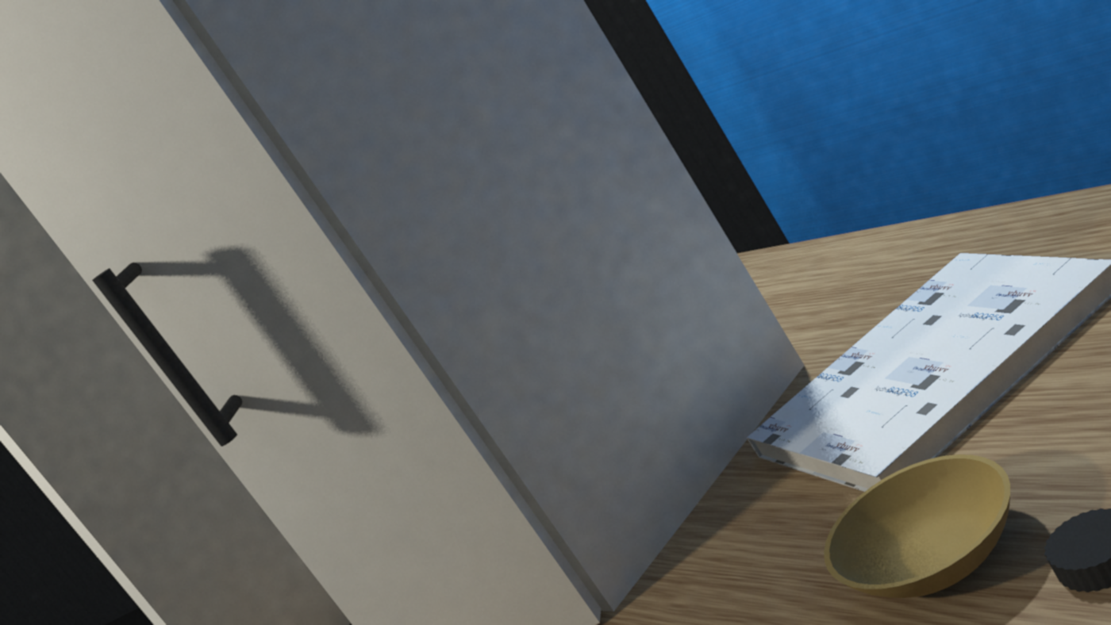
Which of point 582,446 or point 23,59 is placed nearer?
point 23,59

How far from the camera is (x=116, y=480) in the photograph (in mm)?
886

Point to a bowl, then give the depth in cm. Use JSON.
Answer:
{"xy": [920, 527], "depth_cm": 68.6}

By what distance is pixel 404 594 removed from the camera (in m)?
0.795

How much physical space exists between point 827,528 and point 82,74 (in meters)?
0.463

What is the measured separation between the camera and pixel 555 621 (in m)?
0.792

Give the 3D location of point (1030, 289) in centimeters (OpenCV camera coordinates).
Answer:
(28.5, -1.4, 80.8)

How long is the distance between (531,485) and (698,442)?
0.455 ft

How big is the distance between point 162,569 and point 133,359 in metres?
0.143

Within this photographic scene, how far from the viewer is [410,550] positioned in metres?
0.782

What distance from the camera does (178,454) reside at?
0.923 meters

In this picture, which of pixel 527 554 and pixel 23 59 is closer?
pixel 23 59

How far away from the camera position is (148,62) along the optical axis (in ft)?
2.243

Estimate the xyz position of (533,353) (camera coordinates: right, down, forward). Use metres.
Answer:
(-0.013, 0.024, 0.787)

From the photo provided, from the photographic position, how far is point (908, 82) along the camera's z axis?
1.222 metres

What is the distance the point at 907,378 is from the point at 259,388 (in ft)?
1.238

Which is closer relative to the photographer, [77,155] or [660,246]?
[77,155]

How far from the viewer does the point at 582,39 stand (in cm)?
84.8
